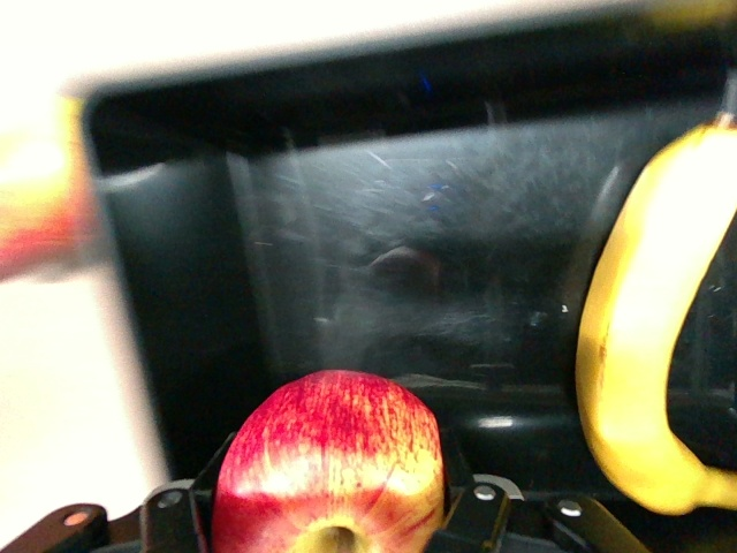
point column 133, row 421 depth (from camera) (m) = 0.29
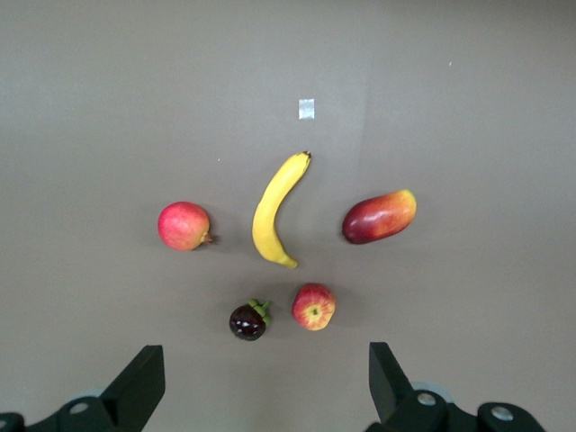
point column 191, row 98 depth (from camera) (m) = 0.56
